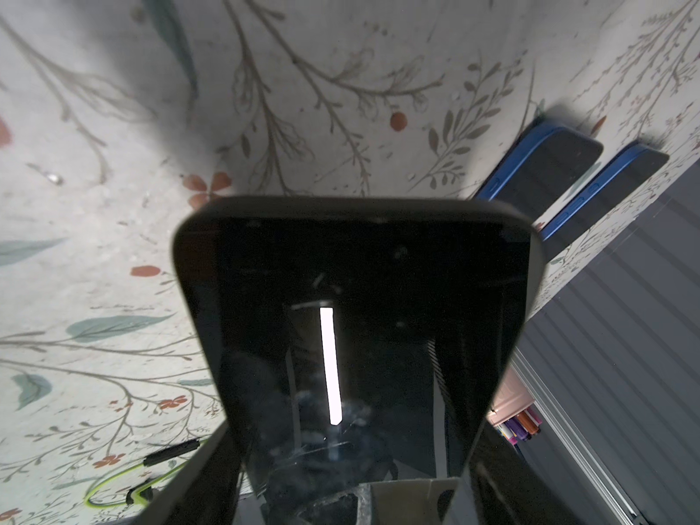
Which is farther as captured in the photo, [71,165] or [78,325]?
[78,325]

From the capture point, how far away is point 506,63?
103 mm

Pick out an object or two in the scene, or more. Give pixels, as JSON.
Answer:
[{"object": "black phone", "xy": [354, 318]}]

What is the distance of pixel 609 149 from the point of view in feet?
0.63

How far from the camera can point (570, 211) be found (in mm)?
230

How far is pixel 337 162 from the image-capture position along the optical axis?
0.10 metres

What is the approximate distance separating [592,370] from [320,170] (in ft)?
2.46

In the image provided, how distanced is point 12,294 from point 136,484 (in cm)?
26.0

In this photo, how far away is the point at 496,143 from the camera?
5.27 inches

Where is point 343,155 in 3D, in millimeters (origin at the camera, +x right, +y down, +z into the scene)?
(-2, -34, 100)

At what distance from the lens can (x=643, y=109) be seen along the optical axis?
0.17 m

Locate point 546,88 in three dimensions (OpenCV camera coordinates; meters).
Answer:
(0.081, -0.067, 0.121)

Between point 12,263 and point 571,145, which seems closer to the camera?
point 12,263

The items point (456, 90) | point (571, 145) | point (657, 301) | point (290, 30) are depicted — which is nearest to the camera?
point (290, 30)

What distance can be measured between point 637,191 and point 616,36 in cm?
25.8

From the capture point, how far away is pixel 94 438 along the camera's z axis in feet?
0.54

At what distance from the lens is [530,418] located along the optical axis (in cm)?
42.6

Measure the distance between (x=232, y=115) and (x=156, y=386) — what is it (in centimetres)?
14.5
